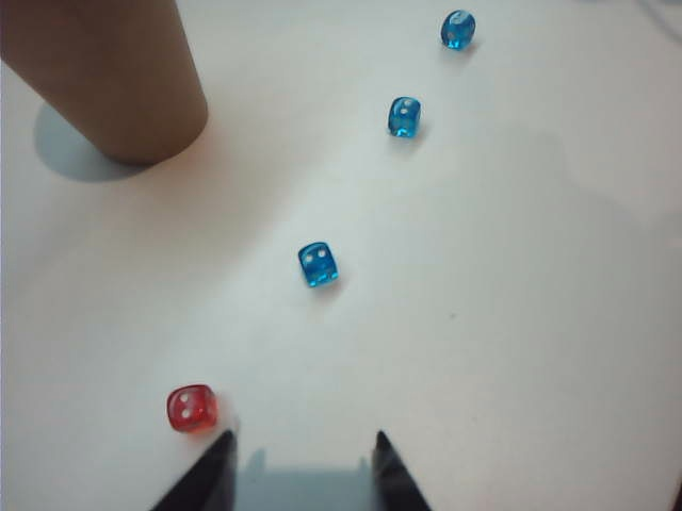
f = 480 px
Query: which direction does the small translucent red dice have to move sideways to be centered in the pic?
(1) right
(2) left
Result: 1
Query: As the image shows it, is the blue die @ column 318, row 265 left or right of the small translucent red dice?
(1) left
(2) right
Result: 2
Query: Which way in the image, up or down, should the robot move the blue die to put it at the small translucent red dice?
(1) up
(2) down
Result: 2
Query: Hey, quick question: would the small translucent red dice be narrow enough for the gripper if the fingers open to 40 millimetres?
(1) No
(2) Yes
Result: 2
